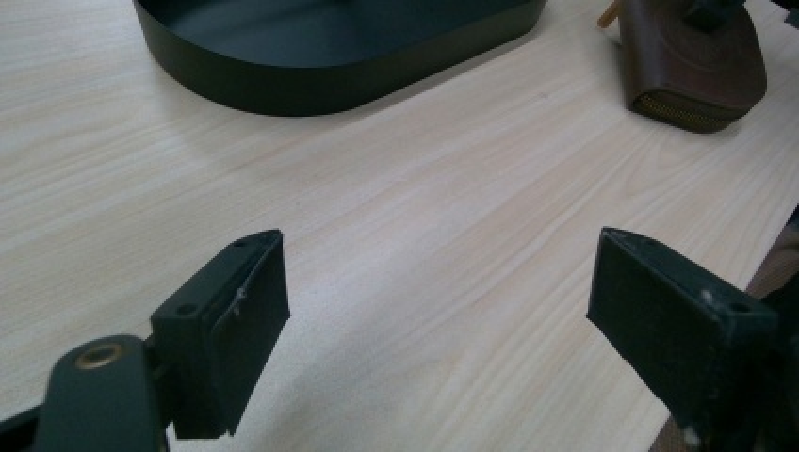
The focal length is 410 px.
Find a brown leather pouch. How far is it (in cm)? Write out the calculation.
Pixel: (694, 70)
Opposite edges: (624, 66), (764, 66)
Size in pixels = 764 - 624 = 140 px
True size ≈ 9.1 cm
Depth = focal length · true size / size in pixels = 410 · 9.1 / 140 = 26.6 cm
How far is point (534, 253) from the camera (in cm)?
18.9
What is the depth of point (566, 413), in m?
0.152
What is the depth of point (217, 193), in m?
0.173
